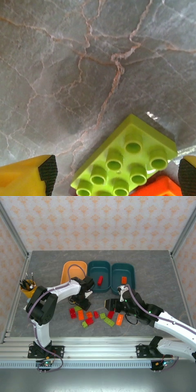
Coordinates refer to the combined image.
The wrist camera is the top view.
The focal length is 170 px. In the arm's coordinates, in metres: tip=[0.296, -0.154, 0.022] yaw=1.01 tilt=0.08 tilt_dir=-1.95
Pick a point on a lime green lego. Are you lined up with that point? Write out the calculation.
Lime green lego: pixel (124, 169)
Where the gripper would land: (117, 162)
Offset right in the picture ≈ 0.004 m
Offset up in the picture ≈ -0.006 m
Picture right, in the arm's axes = (cos(yaw), sin(yaw)) = (cos(1.01), sin(1.01)) = (0.532, 0.847)
Picture up, in the arm's axes = (-sin(yaw), cos(yaw)) = (-0.847, 0.532)
Move = offset right × picture right + offset up × picture up = 0.004 × (0.532, 0.847) + (-0.006) × (-0.847, 0.532) = (0.007, 0.000) m
Target = tip + move = (0.296, -0.154) + (0.007, 0.000) = (0.303, -0.154) m
Length of the move = √(0.007² + 0.000²) = 0.007 m
Lined up (within 0.02 m)? 0.007 < 0.02, so yes
